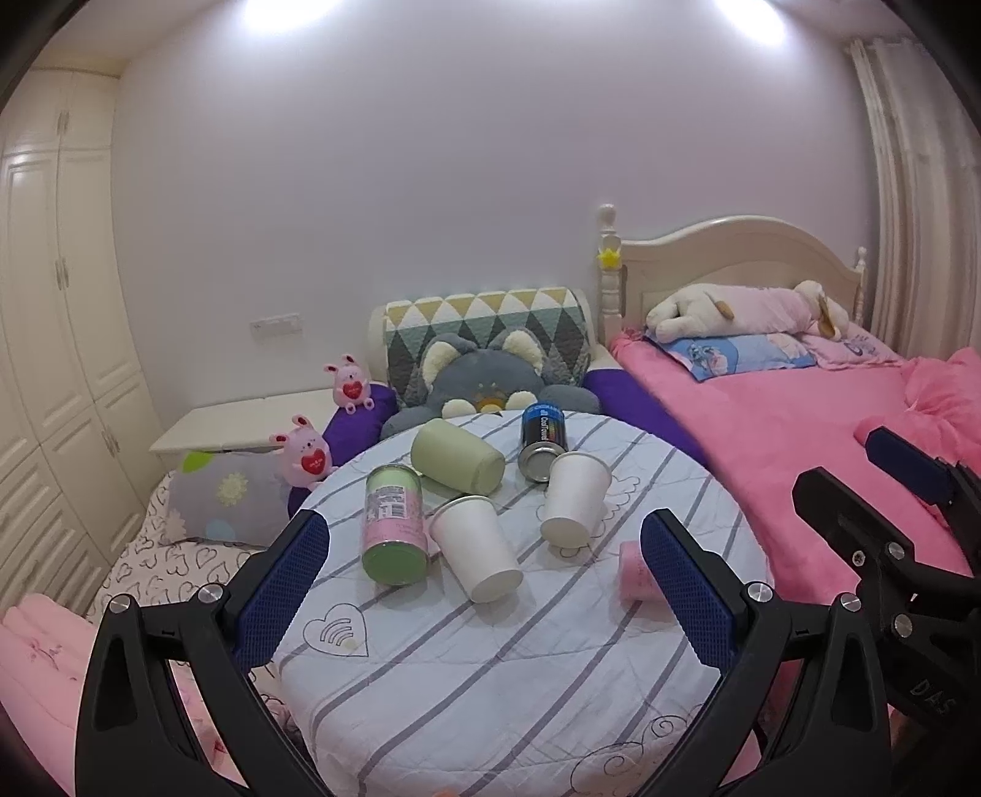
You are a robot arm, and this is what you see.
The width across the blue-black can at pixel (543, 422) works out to 56 millimeters.
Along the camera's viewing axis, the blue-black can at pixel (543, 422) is 480 millimeters out.
